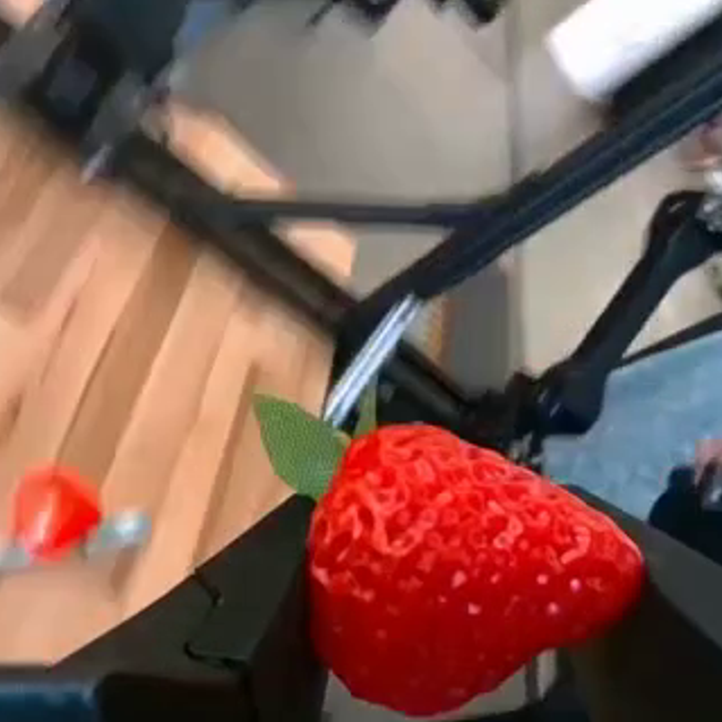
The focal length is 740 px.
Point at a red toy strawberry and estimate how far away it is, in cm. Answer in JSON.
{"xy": [471, 571], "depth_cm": 7.7}
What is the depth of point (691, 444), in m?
2.323
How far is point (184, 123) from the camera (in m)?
0.794
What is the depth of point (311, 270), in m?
0.826
